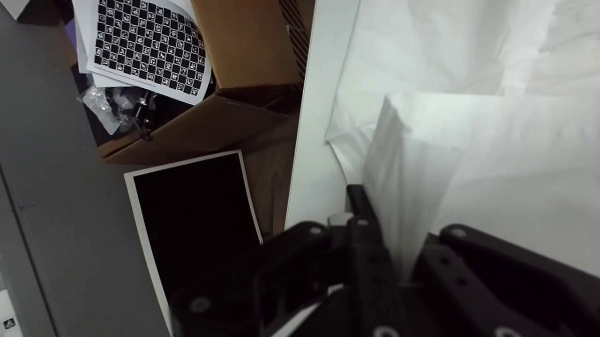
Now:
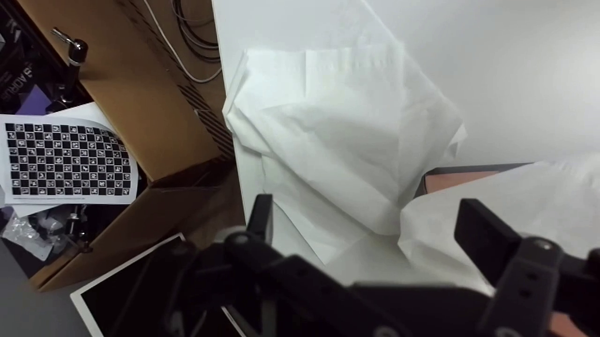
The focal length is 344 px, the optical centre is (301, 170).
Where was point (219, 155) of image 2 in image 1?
[297, 82]
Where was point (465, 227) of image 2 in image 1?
on the gripper
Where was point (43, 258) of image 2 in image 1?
[111, 132]
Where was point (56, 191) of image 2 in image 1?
[132, 71]
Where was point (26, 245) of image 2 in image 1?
[99, 115]
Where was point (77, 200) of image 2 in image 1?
[148, 86]
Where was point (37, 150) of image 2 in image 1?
[123, 24]
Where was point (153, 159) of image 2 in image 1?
[228, 66]
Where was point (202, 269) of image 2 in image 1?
on the gripper
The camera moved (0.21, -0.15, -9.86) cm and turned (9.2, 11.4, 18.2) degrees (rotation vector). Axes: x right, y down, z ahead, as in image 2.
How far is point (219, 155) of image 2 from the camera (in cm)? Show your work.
In image 1: (297, 82)
Lens distortion: small
Corrected for the turn = (297, 82) rotated by (-9.2, -11.4, -18.2) degrees = (211, 153)
Shift in x = 211 - 219 = -8 px, too small to triangulate
Depth by eye ≈ 101.0 cm
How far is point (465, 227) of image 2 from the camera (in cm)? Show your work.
In image 1: it moves with the camera, so can't triangulate
Depth by eye ≈ 15.2 cm
